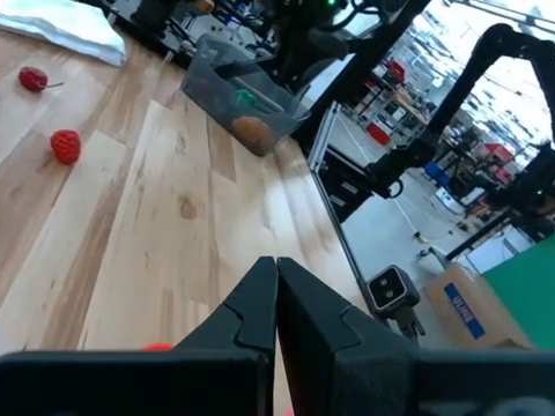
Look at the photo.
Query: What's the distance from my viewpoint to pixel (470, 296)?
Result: 3.11 meters
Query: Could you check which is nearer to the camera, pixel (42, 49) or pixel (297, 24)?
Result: Pixel (42, 49)
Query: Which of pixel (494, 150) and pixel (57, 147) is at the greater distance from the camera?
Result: Pixel (494, 150)
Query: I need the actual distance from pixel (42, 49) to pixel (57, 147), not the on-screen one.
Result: 0.19 meters
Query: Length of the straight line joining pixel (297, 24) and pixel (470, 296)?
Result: 3.11 meters
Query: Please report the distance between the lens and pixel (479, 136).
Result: 4.72 meters
